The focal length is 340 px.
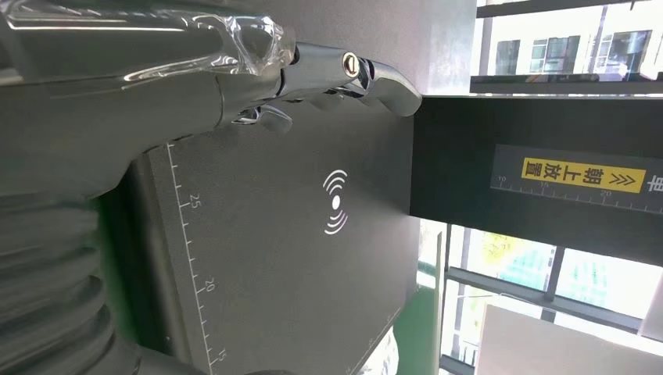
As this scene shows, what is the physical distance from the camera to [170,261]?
0.535 feet

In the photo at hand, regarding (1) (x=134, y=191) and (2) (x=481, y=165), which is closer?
(1) (x=134, y=191)

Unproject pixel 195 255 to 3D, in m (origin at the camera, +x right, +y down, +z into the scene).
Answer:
(-0.072, 0.034, 0.175)

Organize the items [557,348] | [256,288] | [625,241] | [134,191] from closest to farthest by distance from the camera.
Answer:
[134,191] < [256,288] < [625,241] < [557,348]

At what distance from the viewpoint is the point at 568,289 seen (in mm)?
2525

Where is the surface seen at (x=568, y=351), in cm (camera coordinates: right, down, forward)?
(162.8, 111.1, 229.2)

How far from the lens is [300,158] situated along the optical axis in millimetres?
240

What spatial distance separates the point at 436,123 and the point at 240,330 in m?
0.296

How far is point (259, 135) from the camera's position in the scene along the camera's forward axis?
8.06 inches

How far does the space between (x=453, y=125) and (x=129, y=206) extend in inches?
12.88

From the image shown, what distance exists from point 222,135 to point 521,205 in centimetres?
31.5

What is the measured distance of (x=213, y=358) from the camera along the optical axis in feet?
0.638

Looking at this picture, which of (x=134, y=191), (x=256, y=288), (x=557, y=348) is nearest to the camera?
(x=134, y=191)

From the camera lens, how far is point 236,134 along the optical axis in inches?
7.47

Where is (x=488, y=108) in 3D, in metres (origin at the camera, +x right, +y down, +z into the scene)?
(0.163, -0.086, 0.350)

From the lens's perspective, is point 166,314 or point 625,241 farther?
point 625,241

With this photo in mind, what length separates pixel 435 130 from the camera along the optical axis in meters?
0.385

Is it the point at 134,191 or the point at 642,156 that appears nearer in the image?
the point at 134,191

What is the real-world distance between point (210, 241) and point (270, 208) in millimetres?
49

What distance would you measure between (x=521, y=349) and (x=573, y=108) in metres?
2.784

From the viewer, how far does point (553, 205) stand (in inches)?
13.27

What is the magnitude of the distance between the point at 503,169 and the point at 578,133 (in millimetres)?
73

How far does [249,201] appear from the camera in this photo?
0.673 ft
